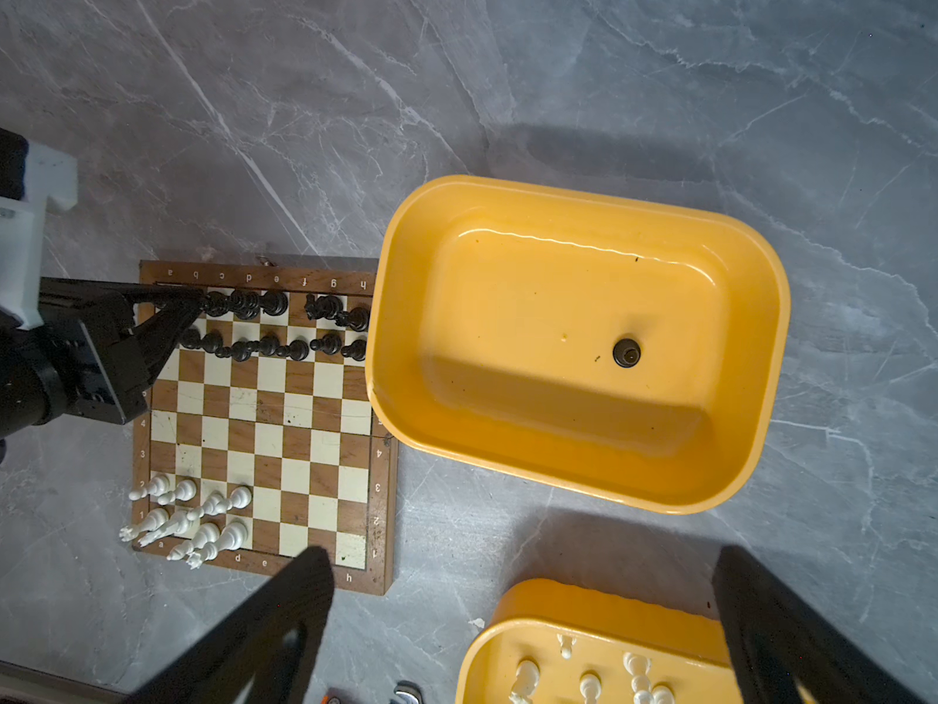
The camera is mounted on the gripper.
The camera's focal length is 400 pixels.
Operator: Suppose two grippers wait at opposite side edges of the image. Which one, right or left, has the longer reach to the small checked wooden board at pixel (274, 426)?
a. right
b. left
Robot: a
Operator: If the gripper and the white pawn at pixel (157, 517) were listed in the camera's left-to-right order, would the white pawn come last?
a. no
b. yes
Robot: a
